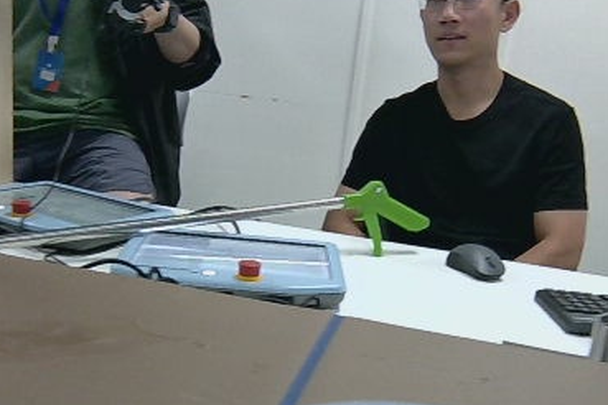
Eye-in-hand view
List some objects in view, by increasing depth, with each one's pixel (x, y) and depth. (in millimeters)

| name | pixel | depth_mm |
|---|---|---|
| blue control box | [305, 274] | 1005 |
| black computer mouse | [481, 262] | 1188 |

